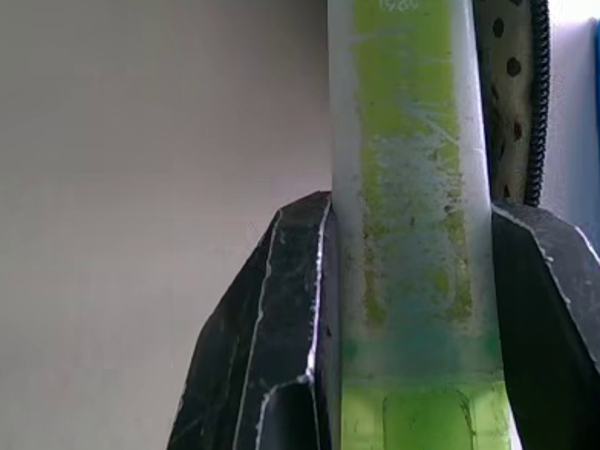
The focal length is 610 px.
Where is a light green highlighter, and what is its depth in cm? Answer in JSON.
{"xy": [424, 401], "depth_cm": 8.1}
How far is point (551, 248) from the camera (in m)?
0.075
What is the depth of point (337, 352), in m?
0.077
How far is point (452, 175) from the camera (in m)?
0.088
